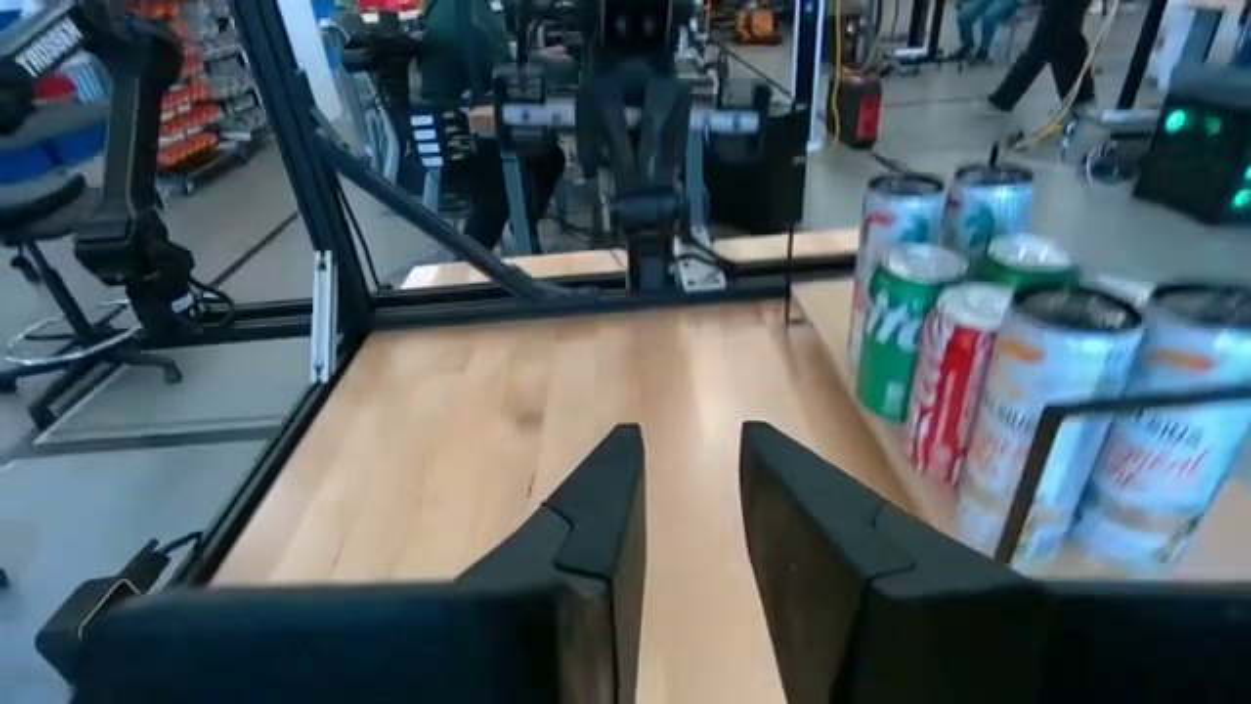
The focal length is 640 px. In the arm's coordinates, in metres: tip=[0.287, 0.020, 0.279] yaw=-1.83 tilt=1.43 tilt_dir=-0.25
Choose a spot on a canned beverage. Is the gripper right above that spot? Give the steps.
Canned beverage: at (1070, 333)
Spot straight below the gripper: below the picture
Error right in the picture ~ 0.188 m
Error up in the picture ~ 0.170 m
Picture right, in the arm's axes = (cos(yaw), sin(yaw)) = (cos(-1.83), sin(-1.83)) = (-0.256, -0.967)
Picture up, in the arm's axes = (-sin(yaw), cos(yaw)) = (0.967, -0.256)
Move = error right * picture right + error up * picture up = 0.188 * (-0.256, -0.967) + 0.170 * (0.967, -0.256) = (0.116, -0.225) m
Goal = tip + move = (0.287, 0.020) + (0.116, -0.225) = (0.403, -0.205) m
Length of the move = sqrt(0.116**2 + (-0.225)**2) = 0.253 m
Lined up (within 0.02 m)? 0.253 >= 0.02, so no
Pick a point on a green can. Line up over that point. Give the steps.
Green can: at (919, 266)
Spot straight below the gripper: below the picture
Error right in the picture ~ 0.179 m
Error up in the picture ~ 0.311 m
Picture right, in the arm's axes = (cos(yaw), sin(yaw)) = (cos(-1.83), sin(-1.83)) = (-0.256, -0.967)
Picture up, in the arm's axes = (-sin(yaw), cos(yaw)) = (0.967, -0.256)
Move = error right * picture right + error up * picture up = 0.179 * (-0.256, -0.967) + 0.311 * (0.967, -0.256) = (0.255, -0.253) m
Goal = tip + move = (0.287, 0.020) + (0.255, -0.253) = (0.542, -0.233) m
Length of the move = sqrt(0.255**2 + (-0.253)**2) = 0.359 m
Lined up before moving (within 0.02 m)? 0.359 >= 0.02, so no
